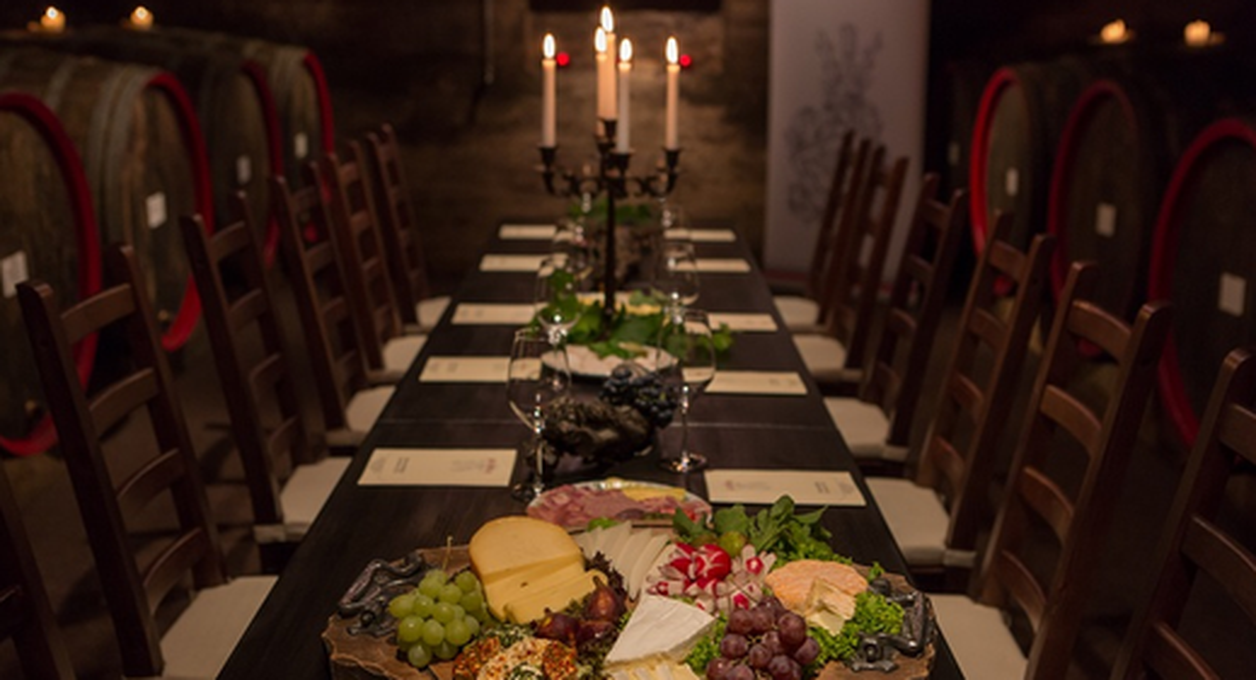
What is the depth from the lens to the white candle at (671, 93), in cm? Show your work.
Edges: (673, 36), (671, 151)
True size across the line of sight ~ 26.8 cm
Apparent size = sqrt((673 - 671)**2 + (151 - 36)**2) = 115 px
Focal length ~ 1300 px
Distance = focal length * true size / apparent size = 1300 * 26.8 / 115 = 303.0 cm
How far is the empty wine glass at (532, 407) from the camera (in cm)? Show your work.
Edges: (538, 326), (538, 495)
True size across the line of sight ~ 27.1 cm
Apparent size = 495 - 326 = 169 px
Distance = focal length * true size / apparent size = 1300 * 27.1 / 169 = 208.5 cm
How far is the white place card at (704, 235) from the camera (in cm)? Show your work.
Edges: (664, 235), (735, 235)
True size across the line of sight ~ 25.0 cm
Apparent size = 735 - 664 = 71 px
Distance = focal length * true size / apparent size = 1300 * 25.0 / 71 = 457.7 cm
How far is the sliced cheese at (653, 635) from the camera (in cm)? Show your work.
Edges: (605, 667), (713, 617)
True size across the line of sight ~ 12.9 cm
Apparent size = sqrt((713 - 605)**2 + (667 - 617)**2) = 119 px
Distance = focal length * true size / apparent size = 1300 * 12.9 / 119 = 140.9 cm
